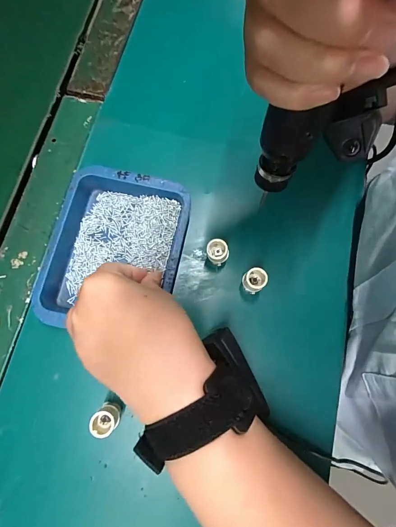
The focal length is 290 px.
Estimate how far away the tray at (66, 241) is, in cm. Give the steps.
Endpoints: (102, 166), (60, 328)
Real size ≈ 16.2 cm
Apparent size = √((102 − 60)² + (328 − 166)²) = 167 px
Distance from the camera = focal length × real size / apparent size = 290 × 16.2 / 167 = 28.1 cm
